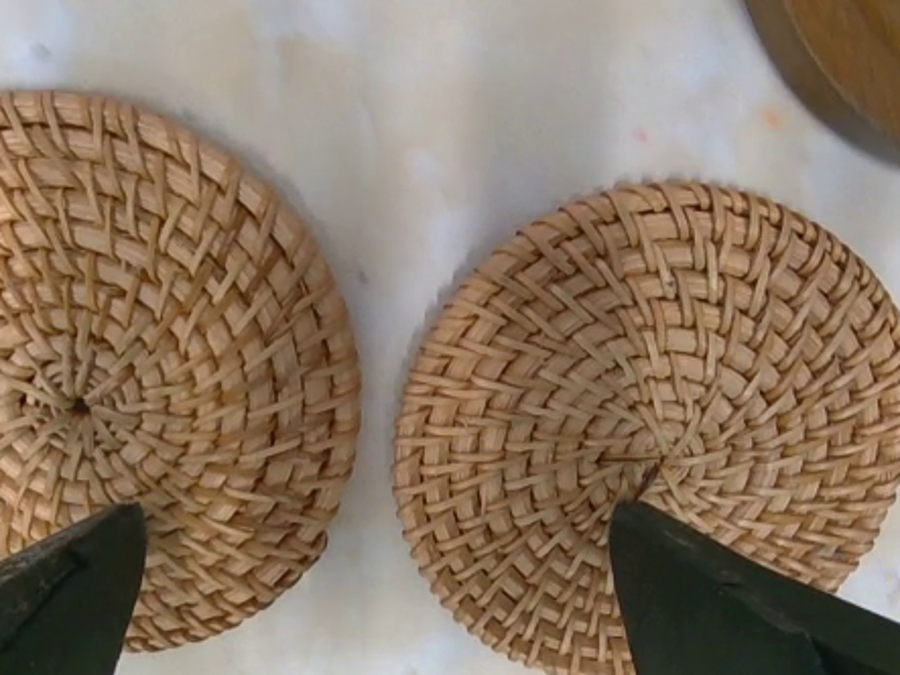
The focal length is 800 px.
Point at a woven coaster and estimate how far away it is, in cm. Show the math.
Position in the image: (671, 346)
Edge pixels: (404, 527), (897, 311)
Apparent size = sqrt((897 - 404)^2 + (527 - 311)^2) = 538 px
Physical size: about 9.8 cm
Distance = focal length * physical size / apparent size = 800 * 9.8 / 538 = 14.6 cm
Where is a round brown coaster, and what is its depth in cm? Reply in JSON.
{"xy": [896, 17], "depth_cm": 12.3}
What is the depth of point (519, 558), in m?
0.152
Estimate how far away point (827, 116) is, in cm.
13.5
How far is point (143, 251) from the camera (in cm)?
13.7
